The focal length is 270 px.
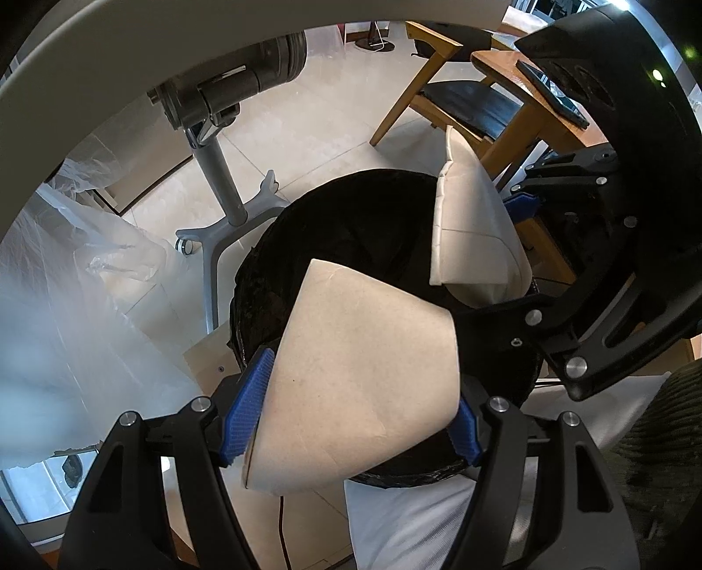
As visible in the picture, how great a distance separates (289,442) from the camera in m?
0.08

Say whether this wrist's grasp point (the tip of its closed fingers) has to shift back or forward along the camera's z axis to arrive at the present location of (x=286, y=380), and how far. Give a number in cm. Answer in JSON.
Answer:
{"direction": "back", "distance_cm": 4.2}

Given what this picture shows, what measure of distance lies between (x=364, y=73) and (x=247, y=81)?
1816 millimetres

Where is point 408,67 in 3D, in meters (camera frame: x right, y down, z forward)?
(0.456, -1.668, 1.500)

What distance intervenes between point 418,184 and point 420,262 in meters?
0.09

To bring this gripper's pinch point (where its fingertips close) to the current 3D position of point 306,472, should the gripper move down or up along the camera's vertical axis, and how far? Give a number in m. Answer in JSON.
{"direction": "down", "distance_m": 0.026}

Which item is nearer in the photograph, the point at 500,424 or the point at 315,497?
the point at 500,424

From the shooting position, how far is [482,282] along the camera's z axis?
0.08 metres

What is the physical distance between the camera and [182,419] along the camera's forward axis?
0.204ft

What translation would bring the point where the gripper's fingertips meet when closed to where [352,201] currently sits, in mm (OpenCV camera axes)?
(4, -102, 74)

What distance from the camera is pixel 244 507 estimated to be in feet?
2.10

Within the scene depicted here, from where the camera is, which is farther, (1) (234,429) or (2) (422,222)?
(2) (422,222)

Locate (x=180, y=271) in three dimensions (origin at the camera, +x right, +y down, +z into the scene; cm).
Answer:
(-60.2, -5.8, 83.2)

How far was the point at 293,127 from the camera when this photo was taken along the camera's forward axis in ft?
3.67

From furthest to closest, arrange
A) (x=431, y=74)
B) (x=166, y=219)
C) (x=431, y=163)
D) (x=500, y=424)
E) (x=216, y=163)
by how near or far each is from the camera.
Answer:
(x=431, y=163), (x=166, y=219), (x=431, y=74), (x=216, y=163), (x=500, y=424)

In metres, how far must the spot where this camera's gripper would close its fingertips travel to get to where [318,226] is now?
0.11

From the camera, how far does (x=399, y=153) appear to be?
1.11 meters

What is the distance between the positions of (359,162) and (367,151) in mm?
87

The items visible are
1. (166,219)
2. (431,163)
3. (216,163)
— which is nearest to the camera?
(216,163)

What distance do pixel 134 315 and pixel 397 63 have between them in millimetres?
2278

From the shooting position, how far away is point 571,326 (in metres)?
0.06

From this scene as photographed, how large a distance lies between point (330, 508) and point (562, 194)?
3.360ft

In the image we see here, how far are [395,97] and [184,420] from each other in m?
1.72

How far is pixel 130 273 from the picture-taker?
0.50 m

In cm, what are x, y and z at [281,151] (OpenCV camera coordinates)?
(-29.5, -59.3, 105.0)

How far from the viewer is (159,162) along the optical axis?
0.89 metres

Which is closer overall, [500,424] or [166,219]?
[500,424]
